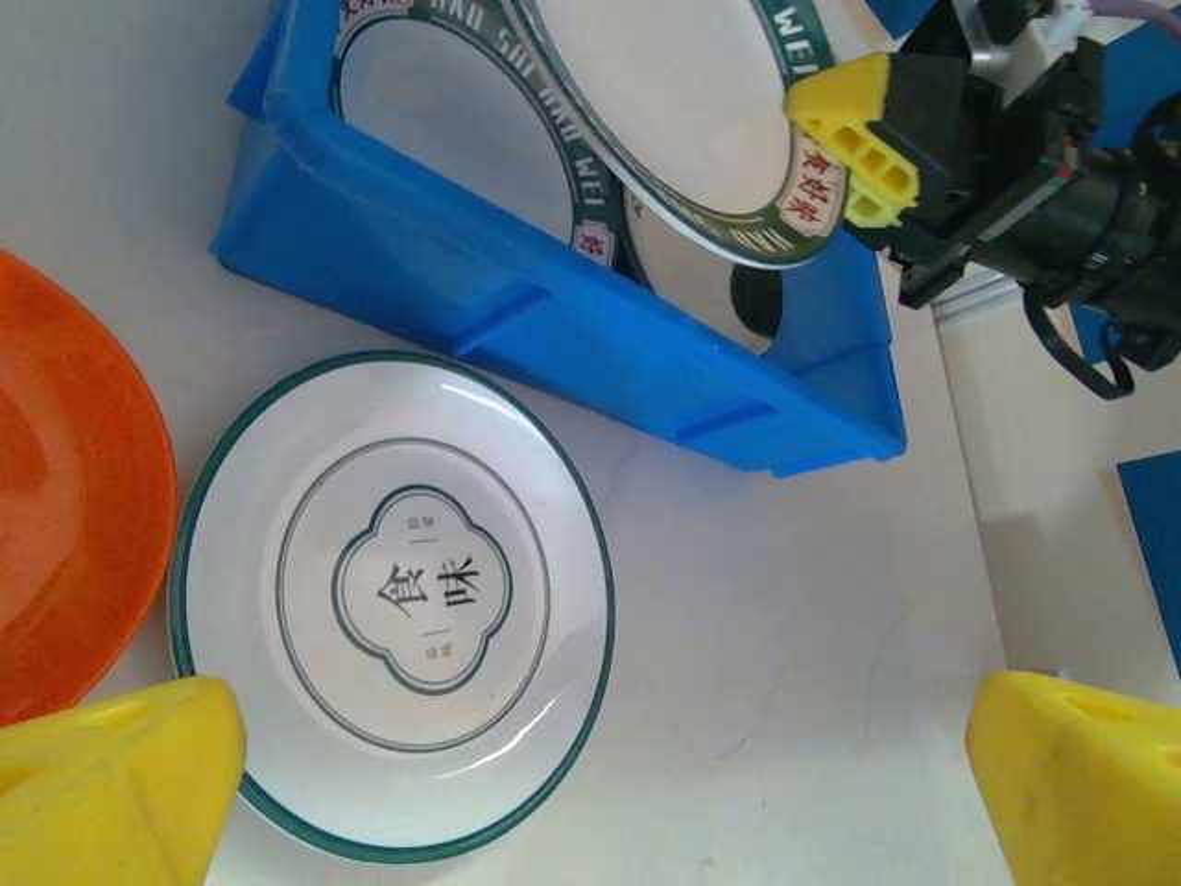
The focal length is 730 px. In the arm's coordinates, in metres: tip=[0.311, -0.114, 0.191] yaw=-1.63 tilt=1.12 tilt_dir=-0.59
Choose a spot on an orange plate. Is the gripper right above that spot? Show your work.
Orange plate: at (63, 536)
Where the gripper would land: (170, 752)
Offset right in the image ~ -0.041 m
Offset up in the image ~ 0.054 m
Image right, in the arm's axes = (cos(yaw), sin(yaw)) = (cos(-1.63), sin(-1.63)) = (-0.059, -0.998)
Image up, in the arm's axes = (-sin(yaw), cos(yaw)) = (0.998, -0.059)
Move = offset right * image right + offset up * image up = -0.041 * (-0.059, -0.998) + 0.054 * (0.998, -0.059) = (0.056, 0.038) m
New position = tip + move = (0.311, -0.114) + (0.056, 0.038) = (0.367, -0.076) m
Length of the move = sqrt(0.056**2 + 0.038**2) = 0.068 m
Lined up (within 0.02 m)? 0.068 >= 0.02, so no
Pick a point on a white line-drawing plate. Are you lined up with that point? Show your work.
White line-drawing plate: at (393, 600)
Where the gripper would land: (170, 752)
Offset right in the image ~ 0.063 m
Offset up in the image ~ 0.053 m
Image right, in the arm's axes = (cos(yaw), sin(yaw)) = (cos(-1.63), sin(-1.63)) = (-0.059, -0.998)
Image up, in the arm's axes = (-sin(yaw), cos(yaw)) = (0.998, -0.059)
Move = offset right * image right + offset up * image up = 0.063 * (-0.059, -0.998) + 0.053 * (0.998, -0.059) = (0.049, -0.066) m
New position = tip + move = (0.311, -0.114) + (0.049, -0.066) = (0.360, -0.180) m
Length of the move = sqrt(0.049**2 + (-0.066)**2) = 0.082 m
Lined up (within 0.02 m)? 0.082 >= 0.02, so no
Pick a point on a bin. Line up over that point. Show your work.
Bin: at (554, 314)
Where the gripper would land: (170, 752)
Offset right in the image ~ 0.080 m
Offset up in the image ~ 0.153 m
Image right, in the arm's axes = (cos(yaw), sin(yaw)) = (cos(-1.63), sin(-1.63)) = (-0.059, -0.998)
Image up, in the arm's axes = (-sin(yaw), cos(yaw)) = (0.998, -0.059)
Move = offset right * image right + offset up * image up = 0.080 * (-0.059, -0.998) + 0.153 * (0.998, -0.059) = (0.148, -0.089) m
New position = tip + move = (0.311, -0.114) + (0.148, -0.089) = (0.459, -0.203) m
Length of the move = sqrt(0.148**2 + (-0.089)**2) = 0.173 m
Lined up already (within 0.02 m)? 0.173 >= 0.02, so no
